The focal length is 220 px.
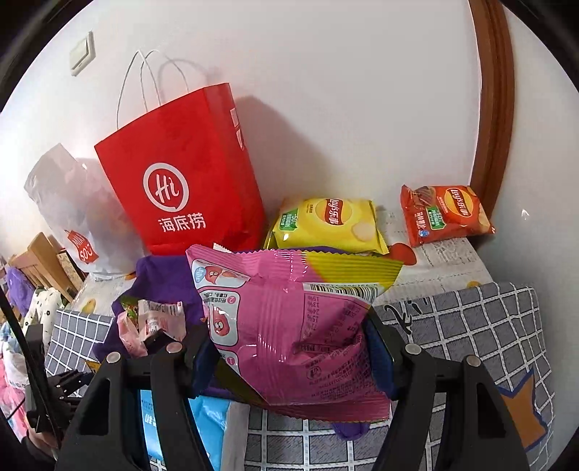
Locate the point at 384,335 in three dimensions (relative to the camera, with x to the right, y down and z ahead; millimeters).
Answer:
(37, 37, 82)

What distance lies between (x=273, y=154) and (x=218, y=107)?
14.8cm

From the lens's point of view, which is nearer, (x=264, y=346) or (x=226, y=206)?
(x=264, y=346)

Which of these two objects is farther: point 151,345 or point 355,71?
point 355,71

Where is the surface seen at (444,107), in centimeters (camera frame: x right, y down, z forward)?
(27.2, -25.2, 27.5)

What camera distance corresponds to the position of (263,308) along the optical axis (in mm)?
85

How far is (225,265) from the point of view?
0.101 m

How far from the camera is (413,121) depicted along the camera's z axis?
0.306 m

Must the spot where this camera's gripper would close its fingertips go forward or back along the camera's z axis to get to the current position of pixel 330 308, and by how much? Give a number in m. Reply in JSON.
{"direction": "back", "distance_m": 0.042}

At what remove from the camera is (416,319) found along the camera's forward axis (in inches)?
9.13

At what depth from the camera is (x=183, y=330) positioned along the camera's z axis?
266mm

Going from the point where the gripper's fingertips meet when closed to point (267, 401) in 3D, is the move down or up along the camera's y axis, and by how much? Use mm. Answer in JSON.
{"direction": "down", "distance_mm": 32}

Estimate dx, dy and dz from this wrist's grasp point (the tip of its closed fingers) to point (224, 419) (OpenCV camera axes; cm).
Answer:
(-6.0, 10.9, 1.0)

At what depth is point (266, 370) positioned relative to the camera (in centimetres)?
8.0

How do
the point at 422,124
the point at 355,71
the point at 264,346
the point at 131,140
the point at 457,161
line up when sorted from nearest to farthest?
the point at 264,346
the point at 131,140
the point at 355,71
the point at 422,124
the point at 457,161

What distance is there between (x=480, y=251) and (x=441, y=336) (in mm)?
337

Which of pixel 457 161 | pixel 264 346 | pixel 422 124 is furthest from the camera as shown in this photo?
pixel 457 161

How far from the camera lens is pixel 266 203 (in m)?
0.423

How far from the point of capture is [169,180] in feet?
0.895

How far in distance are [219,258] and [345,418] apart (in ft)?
0.338

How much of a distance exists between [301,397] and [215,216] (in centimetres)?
27.9

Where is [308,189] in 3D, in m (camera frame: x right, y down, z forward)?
(0.026, -0.106, 0.404)

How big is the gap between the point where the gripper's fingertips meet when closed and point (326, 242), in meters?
0.209

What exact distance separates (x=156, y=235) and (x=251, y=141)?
0.236 meters

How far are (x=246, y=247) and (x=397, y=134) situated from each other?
324mm

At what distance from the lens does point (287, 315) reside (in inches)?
3.33

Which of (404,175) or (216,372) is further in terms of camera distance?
(404,175)
